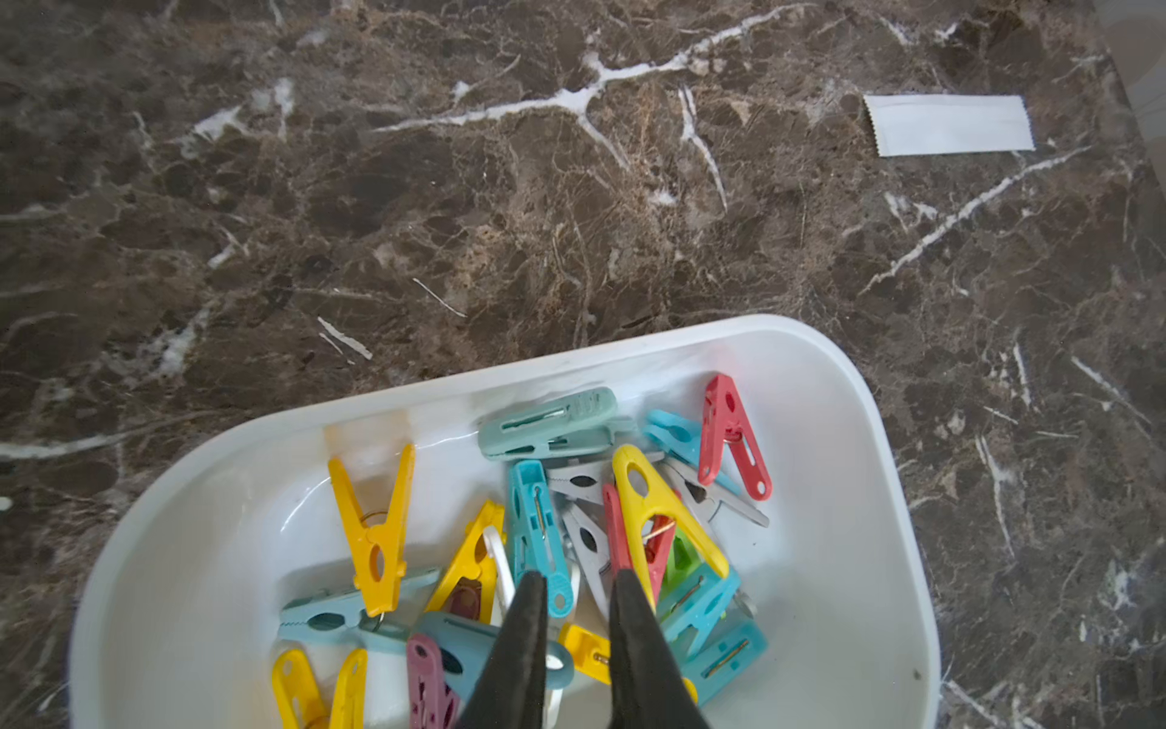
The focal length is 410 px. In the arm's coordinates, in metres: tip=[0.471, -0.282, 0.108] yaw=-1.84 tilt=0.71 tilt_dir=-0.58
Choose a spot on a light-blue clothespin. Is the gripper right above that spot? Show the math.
Light-blue clothespin: pixel (536, 537)
Spot straight below the gripper: (533, 537)
Gap right in the image ≈ 0.001 m
Gap up in the image ≈ 0.000 m
Image right, in the arm's axes = (cos(yaw), sin(yaw)) = (cos(-1.84), sin(-1.84)) = (-0.266, -0.964)
Image up, in the arm's axes = (-sin(yaw), cos(yaw)) = (0.964, -0.266)
Move = gap right · image right + gap up · image up = 0.001 · (-0.266, -0.964) + 0.000 · (0.964, -0.266) = (0.000, -0.001) m
New position = tip + move = (0.471, -0.282) + (0.000, -0.001) = (0.471, -0.283) m
Distance to move = √(0.000² + (-0.001)²) = 0.001 m
Lined up (within 0.02 m)? 0.001 < 0.02, so yes
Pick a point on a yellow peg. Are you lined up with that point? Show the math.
Yellow peg: pixel (374, 542)
Spot straight below the gripper: (533, 537)
Gap right in the image ≈ -0.058 m
Gap up in the image ≈ 0.001 m
Image right, in the arm's axes = (cos(yaw), sin(yaw)) = (cos(-1.84), sin(-1.84)) = (-0.266, -0.964)
Image up, in the arm's axes = (-sin(yaw), cos(yaw)) = (0.964, -0.266)
Move = gap right · image right + gap up · image up = -0.058 · (-0.266, -0.964) + 0.001 · (0.964, -0.266) = (0.016, 0.056) m
New position = tip + move = (0.471, -0.282) + (0.016, 0.056) = (0.487, -0.226) m
Distance to move = √(0.016² + 0.056²) = 0.058 m
Lined up (within 0.02 m)? 0.058 ≥ 0.02, so no
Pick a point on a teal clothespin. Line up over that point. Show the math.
Teal clothespin: pixel (694, 605)
Spot straight below the gripper: (533, 537)
Gap right in the image ≈ 0.067 m
Gap up in the image ≈ -0.028 m
Image right, in the arm's axes = (cos(yaw), sin(yaw)) = (cos(-1.84), sin(-1.84)) = (-0.266, -0.964)
Image up, in the arm's axes = (-sin(yaw), cos(yaw)) = (0.964, -0.266)
Move = gap right · image right + gap up · image up = 0.067 · (-0.266, -0.964) + (-0.028) · (0.964, -0.266) = (-0.045, -0.057) m
New position = tip + move = (0.471, -0.282) + (-0.045, -0.057) = (0.426, -0.339) m
Distance to move = √((-0.045)² + (-0.057)²) = 0.073 m
Lined up before moving (within 0.02 m)? 0.073 ≥ 0.02, so no
